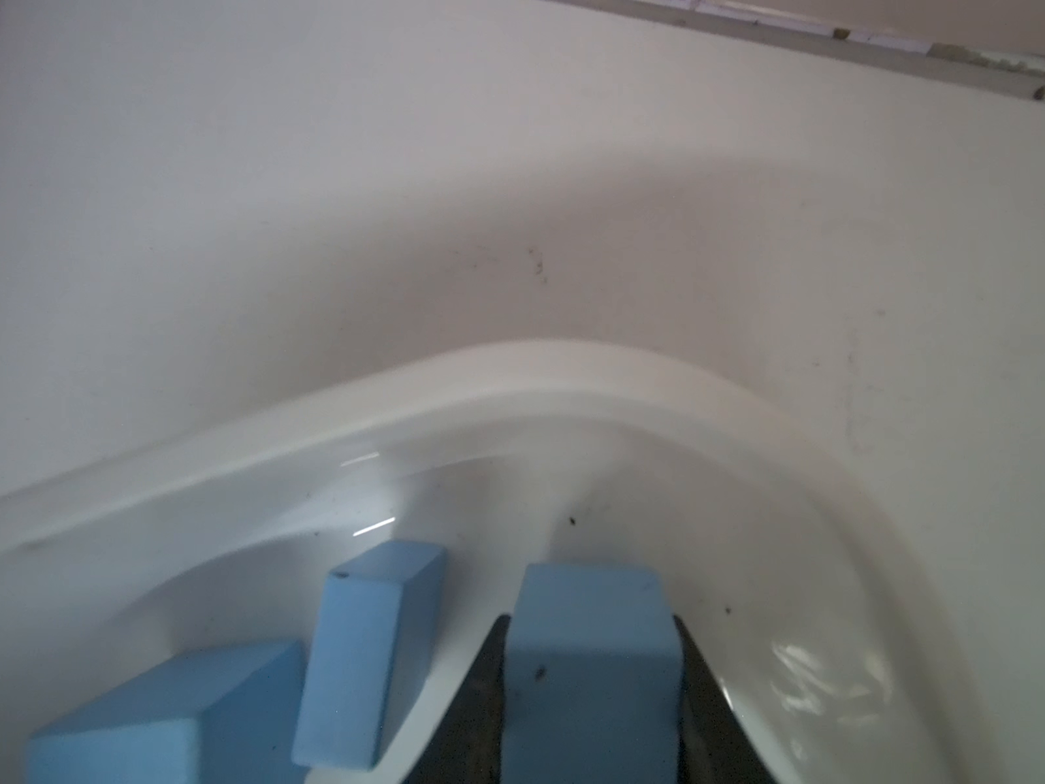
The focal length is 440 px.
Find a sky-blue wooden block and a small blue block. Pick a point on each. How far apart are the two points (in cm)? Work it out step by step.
Sky-blue wooden block: pixel (594, 651), depth ≈ 7.5 cm
Small blue block: pixel (380, 597), depth ≈ 8.1 cm
Difference across the image ≈ 4.0 cm
Depth difference = 8.1 - 7.5 = 0.6 cm
Straight-line distance = √(difference across the image² + depth difference²) = √(4.0² + 0.6²) = 4.0 cm
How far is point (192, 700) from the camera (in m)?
0.082
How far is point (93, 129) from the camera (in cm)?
11.9
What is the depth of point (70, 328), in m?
0.113
